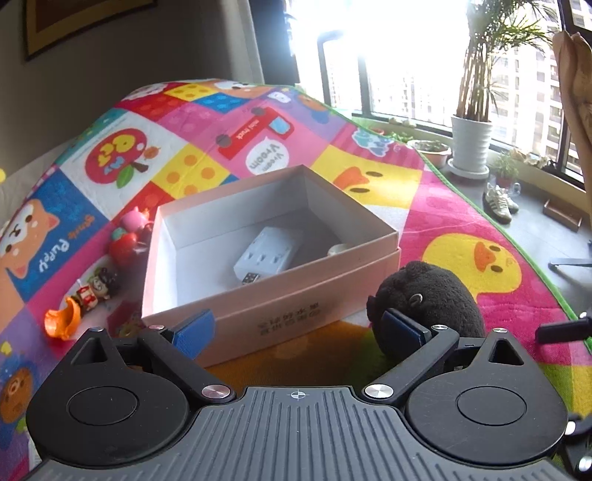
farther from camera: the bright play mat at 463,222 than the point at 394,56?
No
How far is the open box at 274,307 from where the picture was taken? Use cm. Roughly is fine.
19 cm.
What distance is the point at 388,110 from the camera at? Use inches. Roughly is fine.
That's 98 in.
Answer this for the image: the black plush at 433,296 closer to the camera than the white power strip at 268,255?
Yes
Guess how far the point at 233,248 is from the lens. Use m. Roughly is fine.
0.33 m from the camera.
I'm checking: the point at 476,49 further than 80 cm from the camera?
Yes
